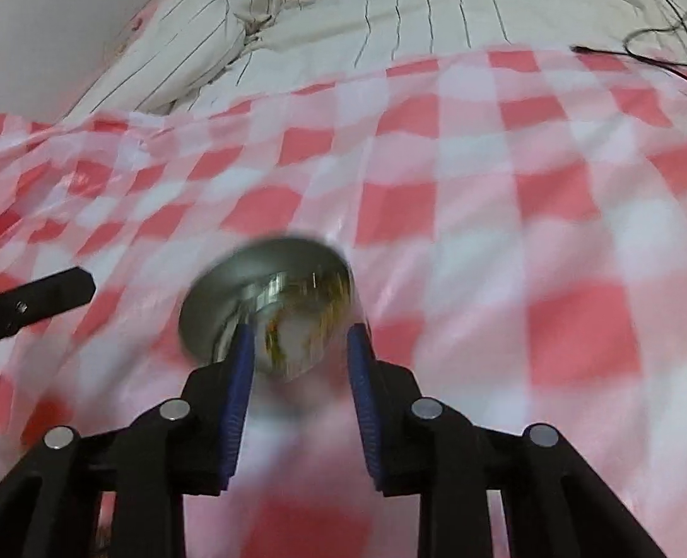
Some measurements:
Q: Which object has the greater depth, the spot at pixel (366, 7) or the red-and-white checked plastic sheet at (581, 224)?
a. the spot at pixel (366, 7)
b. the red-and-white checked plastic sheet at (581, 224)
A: a.
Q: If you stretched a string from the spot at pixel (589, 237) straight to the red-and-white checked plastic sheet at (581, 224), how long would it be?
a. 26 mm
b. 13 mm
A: b.
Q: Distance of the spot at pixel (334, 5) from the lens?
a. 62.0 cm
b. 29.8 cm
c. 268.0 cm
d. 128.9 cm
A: a.
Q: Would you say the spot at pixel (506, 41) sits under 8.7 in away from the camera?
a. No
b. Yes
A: a.
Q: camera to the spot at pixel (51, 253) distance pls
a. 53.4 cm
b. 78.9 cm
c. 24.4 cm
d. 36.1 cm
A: d.
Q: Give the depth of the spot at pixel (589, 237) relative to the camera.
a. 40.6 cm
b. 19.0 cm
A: b.
